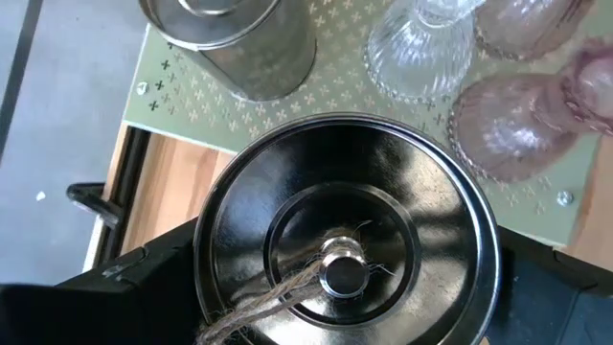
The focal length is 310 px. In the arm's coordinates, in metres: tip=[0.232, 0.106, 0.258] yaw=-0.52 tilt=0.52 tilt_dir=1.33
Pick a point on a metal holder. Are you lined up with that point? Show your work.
Metal holder: at (344, 241)
Spot straight below the gripper: (337, 230)
Error right in the image ≈ 0.005 m
Error up in the image ≈ -0.002 m
Image right, in the arm's axes = (cos(yaw), sin(yaw)) = (cos(-0.52), sin(-0.52)) = (0.868, -0.497)
Image up, in the arm's axes = (-sin(yaw), cos(yaw)) = (0.497, 0.868)
Move = error right × image right + error up × image up = 0.005 × (0.868, -0.497) + (-0.002) × (0.497, 0.868) = (0.003, -0.004) m
Target = tip + move = (0.232, 0.106) + (0.003, -0.004) = (0.235, 0.102) m
Distance to move = √(0.003² + (-0.004)²) = 0.005 m
Lined up (within 0.02 m)? 0.005 < 0.02, so yes
